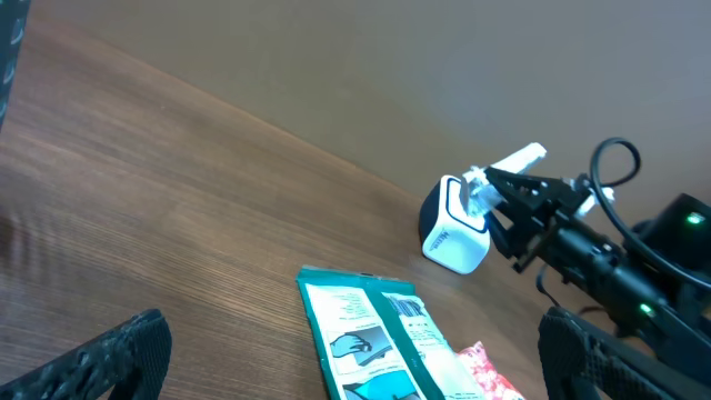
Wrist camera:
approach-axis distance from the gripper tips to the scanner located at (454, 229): 35.0 centimeters
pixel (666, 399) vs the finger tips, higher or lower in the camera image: lower
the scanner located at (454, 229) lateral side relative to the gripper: right
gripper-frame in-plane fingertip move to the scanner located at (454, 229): 13.1 centimeters to the right / 17.6 centimeters down
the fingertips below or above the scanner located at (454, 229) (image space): below
